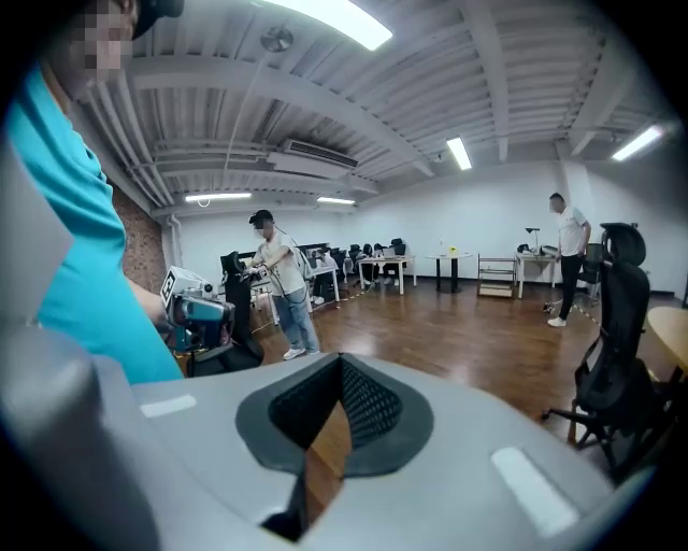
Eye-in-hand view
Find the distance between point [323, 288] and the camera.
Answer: 363.2cm.
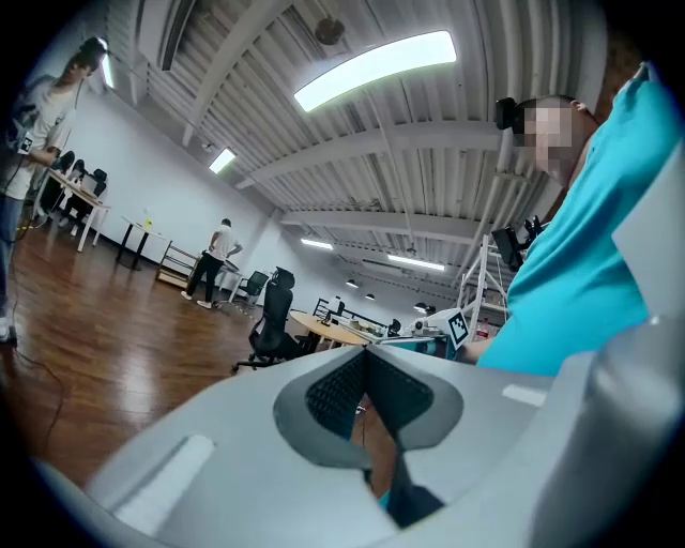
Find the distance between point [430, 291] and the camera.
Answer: 506.6cm.
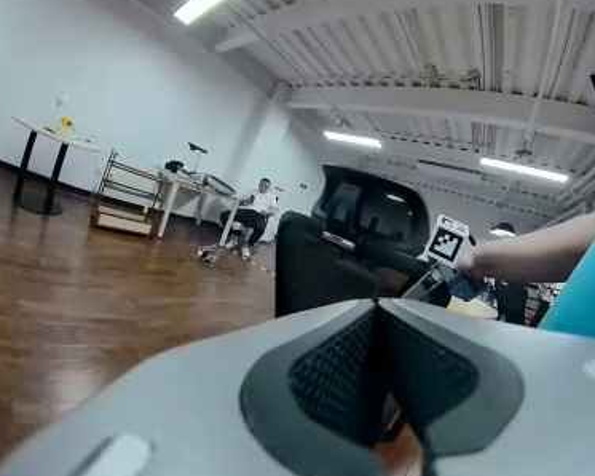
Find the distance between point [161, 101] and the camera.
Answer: 321.7cm.
